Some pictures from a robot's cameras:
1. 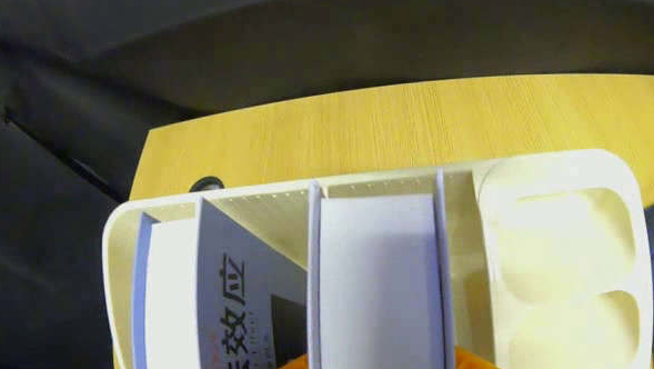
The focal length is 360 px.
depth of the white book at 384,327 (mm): 100
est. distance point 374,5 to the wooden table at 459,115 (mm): 192
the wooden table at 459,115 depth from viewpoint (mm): 426
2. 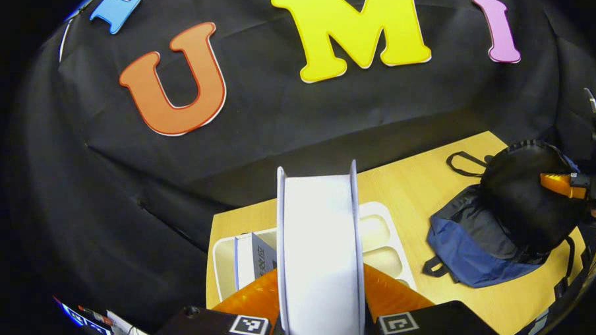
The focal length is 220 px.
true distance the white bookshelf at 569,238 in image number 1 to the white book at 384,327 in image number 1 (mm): 157
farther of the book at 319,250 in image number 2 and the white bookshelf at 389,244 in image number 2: white bookshelf
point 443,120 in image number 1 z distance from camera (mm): 426
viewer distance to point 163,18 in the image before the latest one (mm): 354
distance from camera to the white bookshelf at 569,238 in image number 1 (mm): 182
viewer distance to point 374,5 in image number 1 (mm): 356
